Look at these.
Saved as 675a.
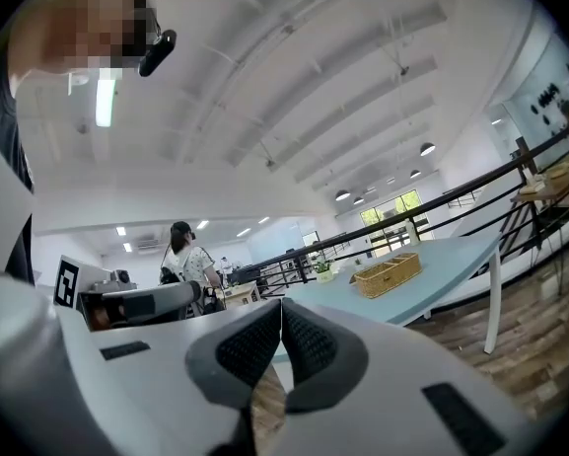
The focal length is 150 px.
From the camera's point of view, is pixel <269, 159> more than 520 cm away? Nope
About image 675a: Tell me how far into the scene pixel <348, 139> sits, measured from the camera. 414 cm
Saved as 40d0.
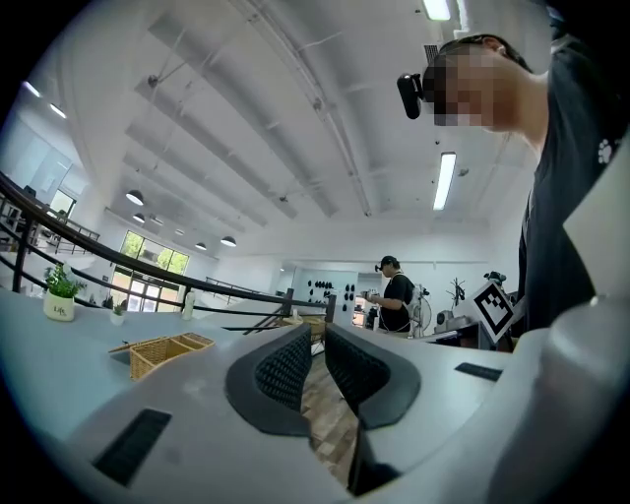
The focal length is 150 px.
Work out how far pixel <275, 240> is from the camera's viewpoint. 517 cm
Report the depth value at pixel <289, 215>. 478 cm
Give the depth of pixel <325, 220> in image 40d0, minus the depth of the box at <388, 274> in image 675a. 397 cm
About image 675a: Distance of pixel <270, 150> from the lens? 380 cm
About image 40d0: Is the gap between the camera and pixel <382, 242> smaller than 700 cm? Yep
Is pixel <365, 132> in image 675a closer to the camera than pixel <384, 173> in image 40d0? Nope
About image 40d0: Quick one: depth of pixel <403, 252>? 310 cm
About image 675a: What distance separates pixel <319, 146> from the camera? 415 cm
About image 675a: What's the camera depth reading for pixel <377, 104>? 279 cm
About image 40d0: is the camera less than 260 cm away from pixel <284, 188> Nope
